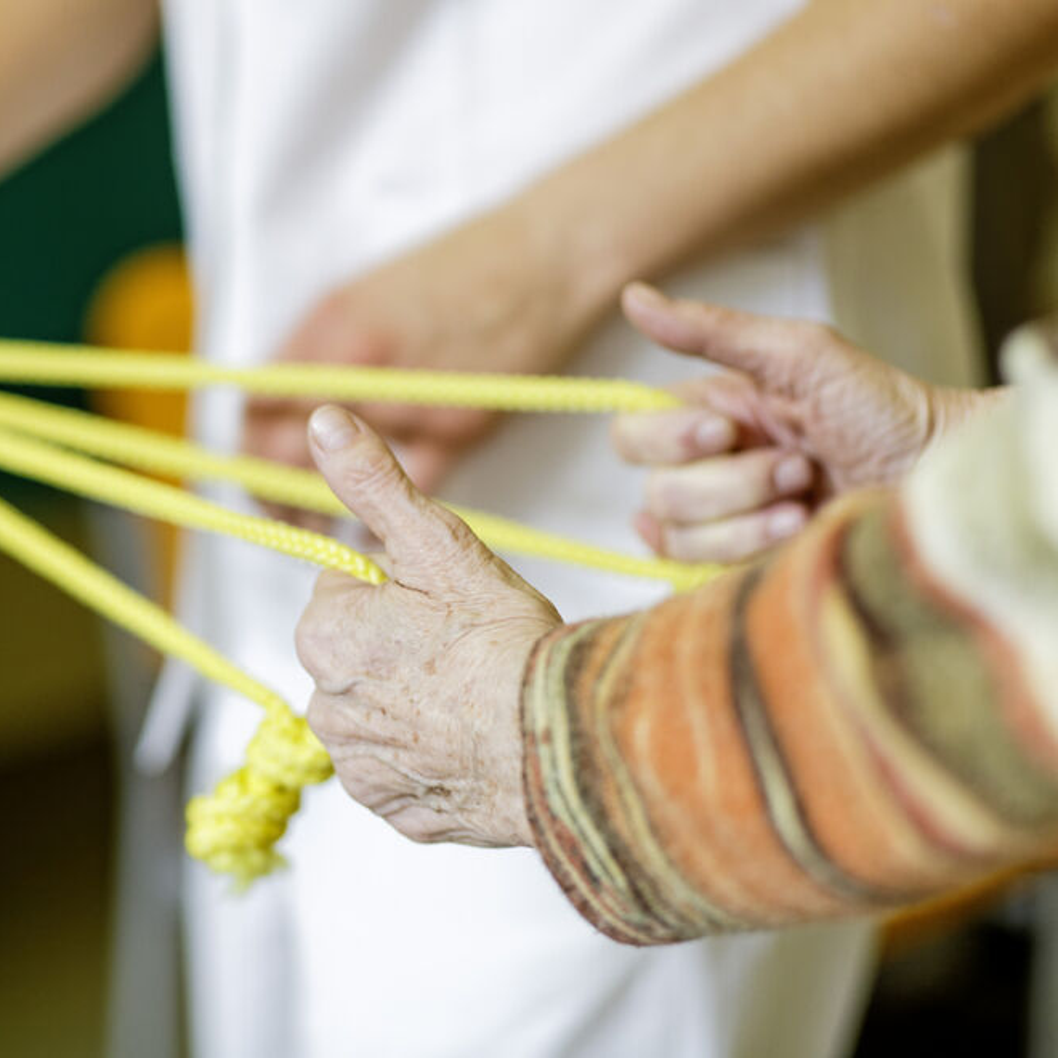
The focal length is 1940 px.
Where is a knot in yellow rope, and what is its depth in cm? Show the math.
Location: (257, 799)
Opposite edges: (214, 869), (305, 720)
Apparent span = sqrt((305 - 214)^2 + (869 - 720)^2) = 175 px
Real span: about 6.5 cm
Depth = focal length * real span / apparent span = 1940 * 6.5 / 175 = 72.1 cm
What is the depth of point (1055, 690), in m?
0.511
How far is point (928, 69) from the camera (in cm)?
80.7
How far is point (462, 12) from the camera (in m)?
0.929
